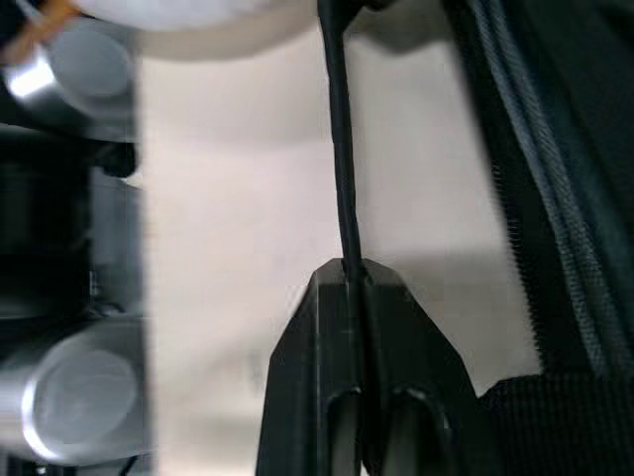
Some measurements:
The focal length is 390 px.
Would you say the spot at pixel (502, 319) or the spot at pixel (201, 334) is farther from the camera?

the spot at pixel (201, 334)

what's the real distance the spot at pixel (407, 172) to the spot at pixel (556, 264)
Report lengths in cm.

4.3 cm

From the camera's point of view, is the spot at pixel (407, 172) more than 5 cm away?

yes

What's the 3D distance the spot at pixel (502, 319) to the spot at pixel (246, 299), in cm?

7.0 cm

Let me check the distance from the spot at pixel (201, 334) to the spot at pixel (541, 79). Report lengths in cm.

11.4 cm

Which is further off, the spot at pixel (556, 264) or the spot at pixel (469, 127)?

the spot at pixel (469, 127)

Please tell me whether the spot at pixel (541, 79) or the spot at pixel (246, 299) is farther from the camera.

the spot at pixel (246, 299)

